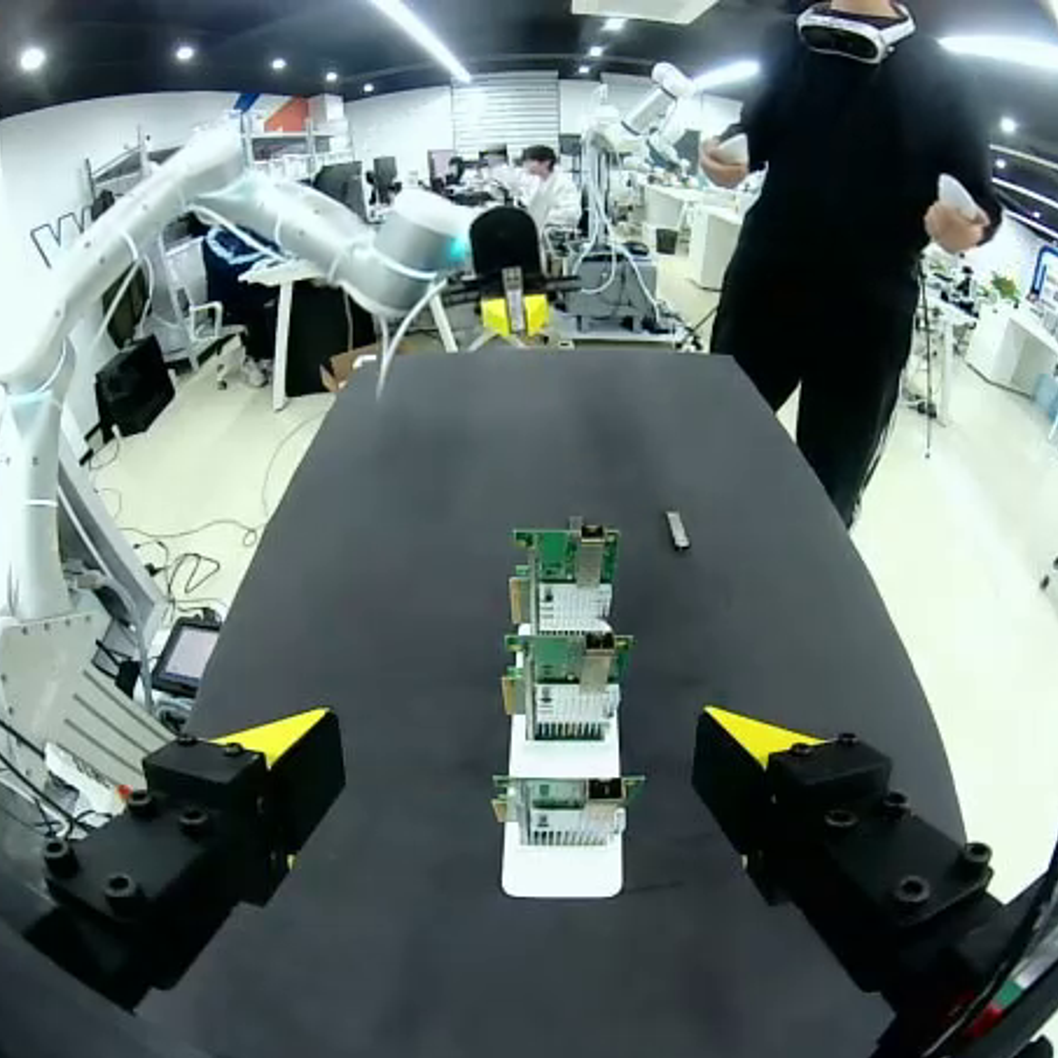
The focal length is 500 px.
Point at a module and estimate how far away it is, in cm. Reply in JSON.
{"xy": [559, 683], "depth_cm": 26.8}
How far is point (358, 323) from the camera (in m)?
2.268
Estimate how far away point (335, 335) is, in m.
2.215
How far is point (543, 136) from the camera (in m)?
3.821
